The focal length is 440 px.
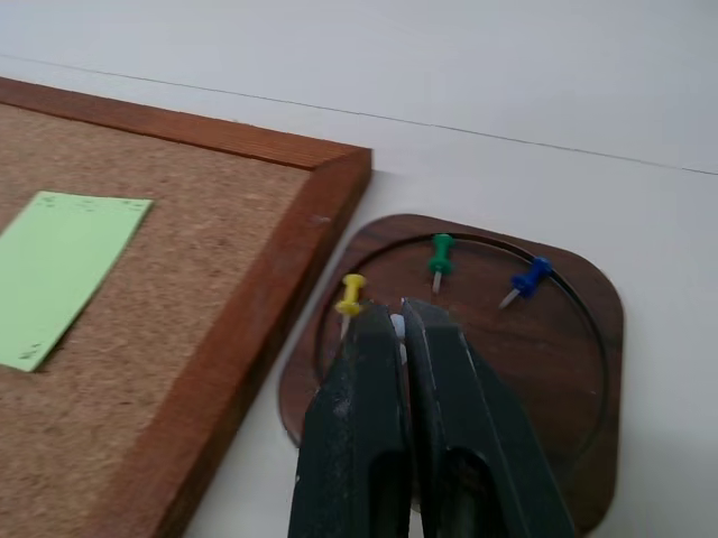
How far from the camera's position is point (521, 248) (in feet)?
0.48

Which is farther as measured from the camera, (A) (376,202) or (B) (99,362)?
(A) (376,202)

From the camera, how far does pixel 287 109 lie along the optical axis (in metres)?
0.24

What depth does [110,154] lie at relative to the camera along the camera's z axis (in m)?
0.19

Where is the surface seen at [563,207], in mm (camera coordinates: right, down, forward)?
(87, -25, 179)

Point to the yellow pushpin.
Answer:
(351, 295)

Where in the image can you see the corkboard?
[258,336]

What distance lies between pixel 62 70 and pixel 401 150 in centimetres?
22.7

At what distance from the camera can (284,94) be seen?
248mm

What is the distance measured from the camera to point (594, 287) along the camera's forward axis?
0.14 m

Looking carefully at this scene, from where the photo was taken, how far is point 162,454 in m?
0.11

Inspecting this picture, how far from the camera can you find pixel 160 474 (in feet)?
0.36

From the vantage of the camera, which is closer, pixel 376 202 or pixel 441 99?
pixel 376 202

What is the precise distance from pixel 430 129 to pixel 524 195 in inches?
2.48

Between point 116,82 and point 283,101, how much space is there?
0.11 metres

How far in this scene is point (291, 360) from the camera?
0.428 ft

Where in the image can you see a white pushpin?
(397, 324)

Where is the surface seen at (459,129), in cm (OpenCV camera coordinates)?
(5.4, -7.1, 22.1)

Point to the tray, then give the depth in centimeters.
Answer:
(585, 336), 13.0 centimeters

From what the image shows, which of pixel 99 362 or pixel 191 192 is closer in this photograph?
pixel 99 362

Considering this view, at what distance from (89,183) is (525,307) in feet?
0.58
